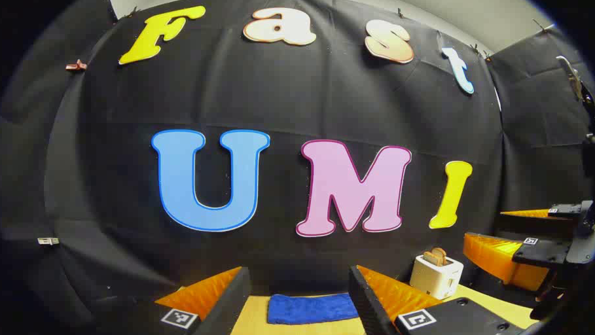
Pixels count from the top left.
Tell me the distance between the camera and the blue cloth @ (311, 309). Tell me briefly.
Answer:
Roughly 54 cm.
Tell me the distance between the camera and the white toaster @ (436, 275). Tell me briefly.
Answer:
It's 48 cm away.
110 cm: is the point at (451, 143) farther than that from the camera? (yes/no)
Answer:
no
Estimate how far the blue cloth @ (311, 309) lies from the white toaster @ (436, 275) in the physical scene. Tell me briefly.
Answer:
Roughly 44 cm.
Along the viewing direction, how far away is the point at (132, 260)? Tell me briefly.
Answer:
Estimated at 50 cm.
